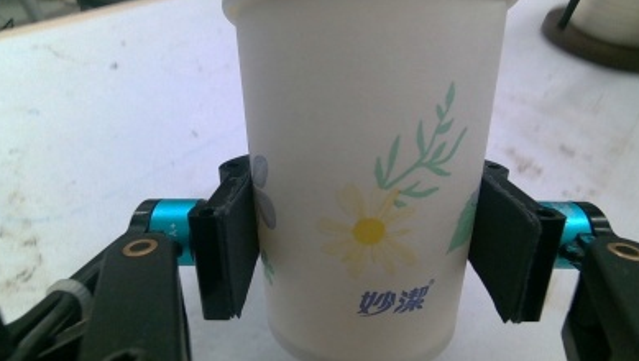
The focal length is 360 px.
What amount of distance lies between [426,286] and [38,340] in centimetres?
7.4

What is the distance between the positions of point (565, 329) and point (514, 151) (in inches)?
5.38

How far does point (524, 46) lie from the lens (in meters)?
0.28

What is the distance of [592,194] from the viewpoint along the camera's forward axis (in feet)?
0.55

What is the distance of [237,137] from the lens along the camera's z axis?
19.4 centimetres

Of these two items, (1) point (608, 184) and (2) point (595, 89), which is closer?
(1) point (608, 184)

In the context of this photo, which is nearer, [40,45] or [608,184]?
[608,184]

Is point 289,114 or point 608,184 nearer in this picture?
point 289,114

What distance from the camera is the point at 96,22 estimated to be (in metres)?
0.29

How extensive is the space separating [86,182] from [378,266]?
15.3 centimetres

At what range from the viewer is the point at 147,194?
0.539 ft

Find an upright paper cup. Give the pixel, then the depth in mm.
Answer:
(373, 169), 71 mm

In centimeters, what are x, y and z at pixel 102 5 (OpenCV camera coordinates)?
(-52.5, -42.4, 86.4)

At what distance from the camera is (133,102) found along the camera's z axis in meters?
0.21

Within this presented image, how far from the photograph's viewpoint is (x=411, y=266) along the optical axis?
78mm

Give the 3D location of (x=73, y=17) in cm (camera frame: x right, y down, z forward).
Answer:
(-20.6, -13.7, 29.9)

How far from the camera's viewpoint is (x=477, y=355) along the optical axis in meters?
0.12

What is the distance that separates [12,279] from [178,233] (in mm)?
101
